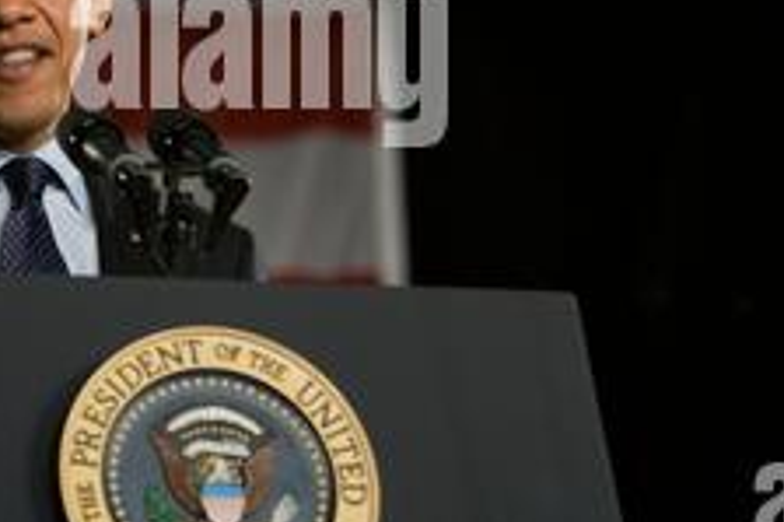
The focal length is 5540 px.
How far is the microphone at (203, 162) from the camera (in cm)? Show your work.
Edge pixels: (177, 109), (206, 249)
Actual size parallel to the image plane ≈ 10.6 cm
Size in pixels = √((206 − 177)² + (249 − 109)²) = 143 px
Distance = focal length × actual size / size in pixels = 5540 × 10.6 / 143 = 410.7 cm
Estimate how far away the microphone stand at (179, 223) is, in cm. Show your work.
Edge pixels: (175, 166), (175, 268)
Actual size parallel to the image plane ≈ 7.7 cm
Size in pixels = 268 − 166 = 102 px
Distance = focal length × actual size / size in pixels = 5540 × 7.7 / 102 = 418.2 cm
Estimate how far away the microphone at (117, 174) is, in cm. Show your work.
Edge pixels: (70, 112), (158, 250)
Actual size parallel to the image plane ≈ 12.2 cm
Size in pixels = √((158 − 70)² + (250 − 112)²) = 164 px
Distance = focal length × actual size / size in pixels = 5540 × 12.2 / 164 = 412.1 cm
